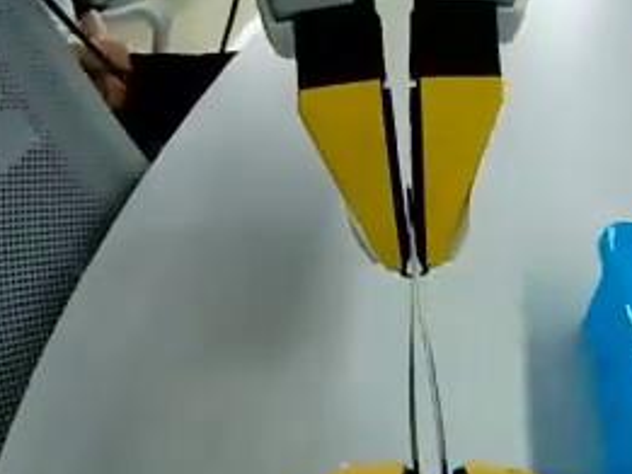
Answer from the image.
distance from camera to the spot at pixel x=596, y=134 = 29.4 cm
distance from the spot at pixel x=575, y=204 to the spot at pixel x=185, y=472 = 23.2 cm
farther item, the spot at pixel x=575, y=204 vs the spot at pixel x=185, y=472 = the spot at pixel x=575, y=204
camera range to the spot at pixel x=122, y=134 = 30.7 cm
